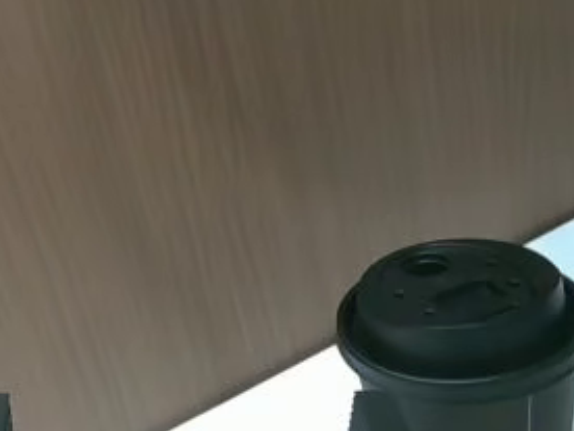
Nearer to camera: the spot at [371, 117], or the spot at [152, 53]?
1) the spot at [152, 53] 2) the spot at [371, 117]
1
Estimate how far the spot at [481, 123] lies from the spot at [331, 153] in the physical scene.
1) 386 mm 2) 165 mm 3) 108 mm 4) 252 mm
3
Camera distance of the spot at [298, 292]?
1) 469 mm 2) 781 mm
1
